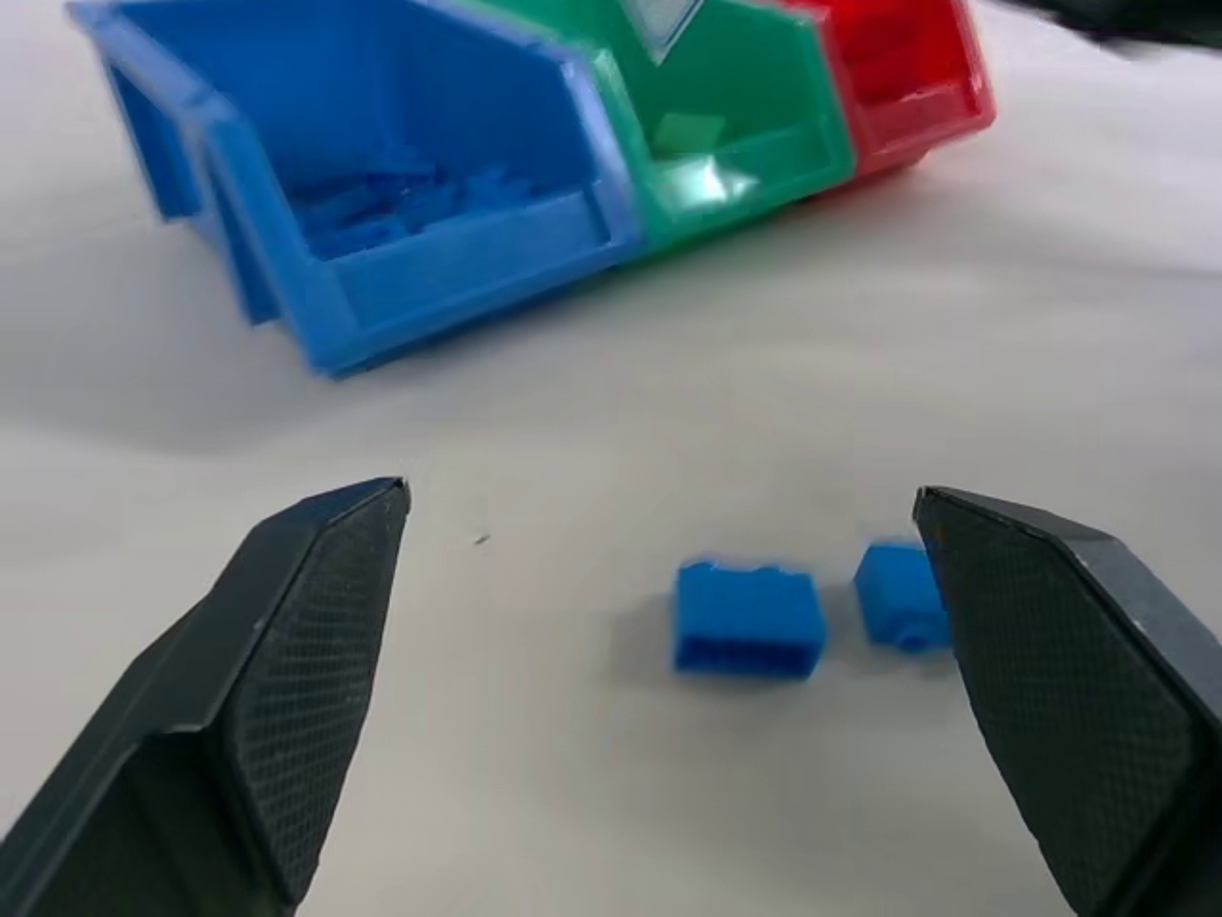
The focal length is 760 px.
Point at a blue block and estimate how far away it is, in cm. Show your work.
Position in the image: (745, 621)
Opposite edges: (676, 614), (826, 625)
Size in the image = sqrt((826 - 676)**2 + (625 - 614)**2) = 150 px
True size ~ 3.2 cm
Distance from the camera = focal length * true size / size in the image = 760 * 3.2 / 150 = 16.2 cm
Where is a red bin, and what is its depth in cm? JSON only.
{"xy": [905, 56], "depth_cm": 37.8}
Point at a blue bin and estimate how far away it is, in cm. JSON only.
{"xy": [401, 170], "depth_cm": 31.9}
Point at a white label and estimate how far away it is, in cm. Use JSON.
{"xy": [659, 33], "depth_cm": 35.0}
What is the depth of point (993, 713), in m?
0.08
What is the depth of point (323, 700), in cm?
7.2
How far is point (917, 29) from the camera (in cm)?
37.1
